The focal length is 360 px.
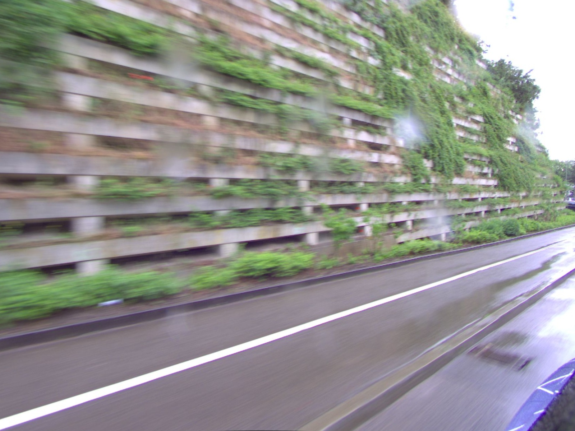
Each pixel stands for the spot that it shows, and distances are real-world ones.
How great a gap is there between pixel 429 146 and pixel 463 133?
573 centimetres

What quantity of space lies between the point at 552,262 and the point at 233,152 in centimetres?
850

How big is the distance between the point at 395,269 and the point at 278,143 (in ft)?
11.9

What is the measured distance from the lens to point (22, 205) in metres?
4.35

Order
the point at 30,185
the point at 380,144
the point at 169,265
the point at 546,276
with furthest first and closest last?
the point at 380,144, the point at 546,276, the point at 169,265, the point at 30,185

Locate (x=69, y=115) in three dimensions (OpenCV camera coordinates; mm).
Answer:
(-3143, -1385, 4907)

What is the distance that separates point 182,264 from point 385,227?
5.47 metres

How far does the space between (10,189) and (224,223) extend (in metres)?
3.33

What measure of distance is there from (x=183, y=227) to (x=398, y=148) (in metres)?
8.45

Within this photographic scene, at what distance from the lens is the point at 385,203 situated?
415 inches

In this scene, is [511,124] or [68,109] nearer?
[68,109]

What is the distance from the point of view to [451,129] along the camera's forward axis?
577 inches

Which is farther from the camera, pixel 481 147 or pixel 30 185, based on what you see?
pixel 481 147

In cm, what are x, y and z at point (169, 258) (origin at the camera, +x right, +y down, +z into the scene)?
(-202, 70, 593)

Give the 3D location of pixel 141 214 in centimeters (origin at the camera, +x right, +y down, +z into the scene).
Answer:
(-238, -2, 565)

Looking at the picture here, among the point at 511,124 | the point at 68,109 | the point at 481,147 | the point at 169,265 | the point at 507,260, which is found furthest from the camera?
the point at 511,124

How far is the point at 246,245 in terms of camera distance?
7204mm

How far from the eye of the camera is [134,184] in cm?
541

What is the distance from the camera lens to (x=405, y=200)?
1176cm

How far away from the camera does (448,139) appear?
14.5 meters

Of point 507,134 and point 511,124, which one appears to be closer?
point 507,134

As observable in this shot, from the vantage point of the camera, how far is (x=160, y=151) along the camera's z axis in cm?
592

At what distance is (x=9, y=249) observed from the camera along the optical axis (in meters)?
4.15
